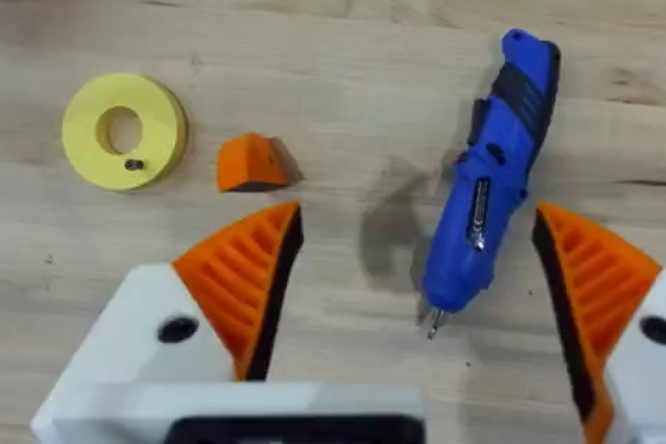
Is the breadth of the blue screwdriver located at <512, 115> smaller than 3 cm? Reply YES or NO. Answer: NO.
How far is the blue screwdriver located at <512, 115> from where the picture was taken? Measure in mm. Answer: About 355 mm.
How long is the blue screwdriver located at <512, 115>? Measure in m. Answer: About 0.202 m.
